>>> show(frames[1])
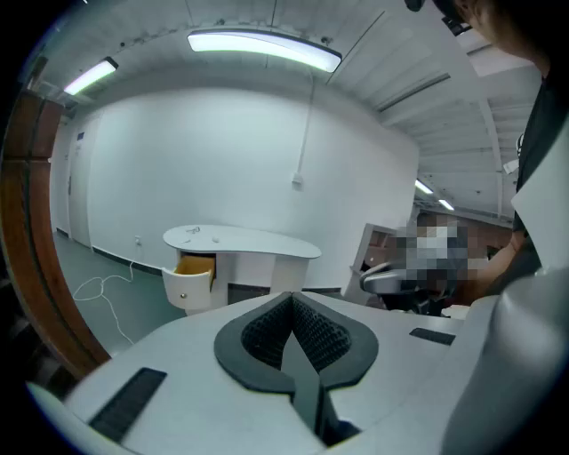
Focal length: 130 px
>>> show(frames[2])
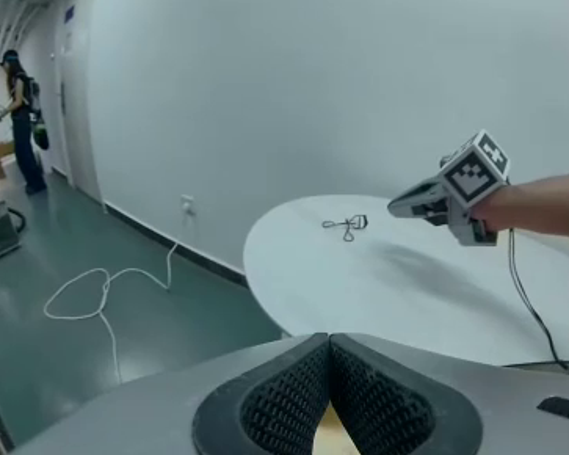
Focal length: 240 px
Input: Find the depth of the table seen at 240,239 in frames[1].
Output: about 1.01 m
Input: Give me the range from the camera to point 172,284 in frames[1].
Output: about 0.51 m
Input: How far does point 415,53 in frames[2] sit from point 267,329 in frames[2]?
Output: about 1.33 m
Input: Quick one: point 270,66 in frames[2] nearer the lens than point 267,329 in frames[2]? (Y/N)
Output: Y
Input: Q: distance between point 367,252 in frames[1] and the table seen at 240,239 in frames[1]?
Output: about 1.50 m
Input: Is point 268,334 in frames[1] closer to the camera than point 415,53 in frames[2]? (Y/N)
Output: Y
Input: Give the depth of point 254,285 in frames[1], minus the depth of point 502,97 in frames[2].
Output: 1.04 m
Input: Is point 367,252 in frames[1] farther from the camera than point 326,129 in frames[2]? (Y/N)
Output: Y
